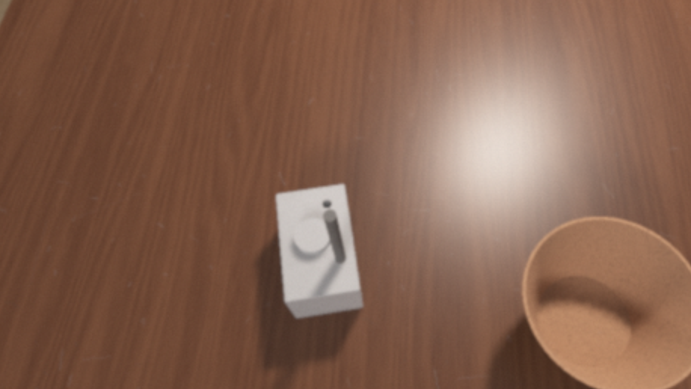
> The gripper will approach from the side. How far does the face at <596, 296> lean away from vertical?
About 90°.
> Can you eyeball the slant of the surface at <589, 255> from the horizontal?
About 68°.
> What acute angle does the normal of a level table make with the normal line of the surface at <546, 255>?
About 68°.
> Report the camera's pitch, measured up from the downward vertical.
About 28°.
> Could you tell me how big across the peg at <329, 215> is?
About 0.8 centimeters.
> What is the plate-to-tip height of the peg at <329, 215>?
About 7.0 centimeters.
